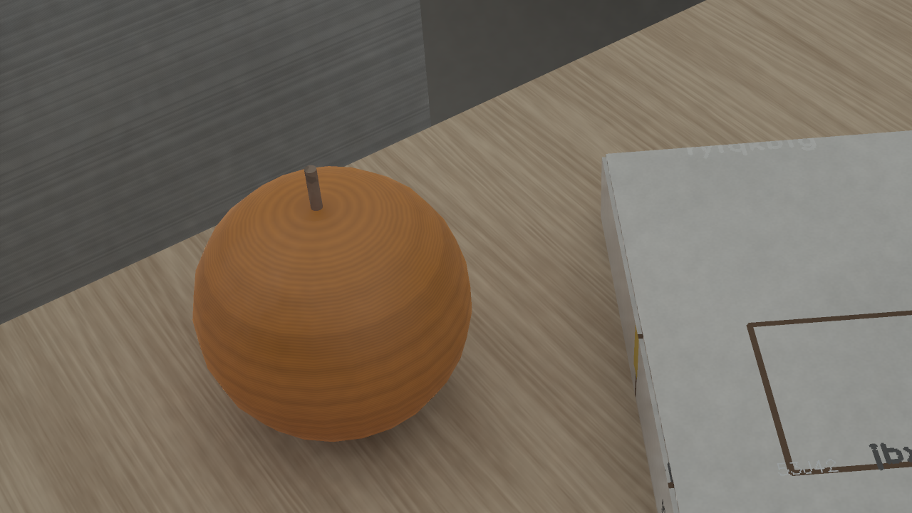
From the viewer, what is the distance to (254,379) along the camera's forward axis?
275mm

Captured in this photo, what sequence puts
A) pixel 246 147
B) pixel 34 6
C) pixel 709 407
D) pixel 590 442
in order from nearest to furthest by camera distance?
pixel 709 407
pixel 590 442
pixel 34 6
pixel 246 147

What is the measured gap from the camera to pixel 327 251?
27.1 centimetres

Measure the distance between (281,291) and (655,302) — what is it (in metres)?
0.09

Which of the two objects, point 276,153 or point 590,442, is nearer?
point 590,442

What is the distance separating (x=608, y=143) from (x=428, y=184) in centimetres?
5.2

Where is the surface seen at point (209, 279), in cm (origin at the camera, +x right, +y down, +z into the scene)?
(-5.1, 0.5, 28.0)

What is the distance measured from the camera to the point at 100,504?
0.971 ft

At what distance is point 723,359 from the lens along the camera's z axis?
288 mm

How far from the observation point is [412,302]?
0.897 feet

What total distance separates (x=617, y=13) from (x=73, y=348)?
164.7cm

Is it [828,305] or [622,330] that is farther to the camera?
[622,330]

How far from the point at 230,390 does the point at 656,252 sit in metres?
0.10

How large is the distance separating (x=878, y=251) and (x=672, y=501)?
8.7 centimetres

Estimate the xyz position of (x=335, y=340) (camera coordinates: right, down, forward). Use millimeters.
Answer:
(-24, 17, 268)

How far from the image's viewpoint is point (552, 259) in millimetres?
344

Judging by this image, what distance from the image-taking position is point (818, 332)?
29.2 centimetres

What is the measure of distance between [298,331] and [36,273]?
1.543ft

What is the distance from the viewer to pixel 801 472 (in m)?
0.27

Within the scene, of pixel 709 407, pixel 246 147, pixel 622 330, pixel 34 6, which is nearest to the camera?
pixel 709 407

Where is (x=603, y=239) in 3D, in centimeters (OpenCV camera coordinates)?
(3.8, -0.5, 34.9)

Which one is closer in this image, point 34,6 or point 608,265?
point 608,265

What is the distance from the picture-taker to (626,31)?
1.87 m
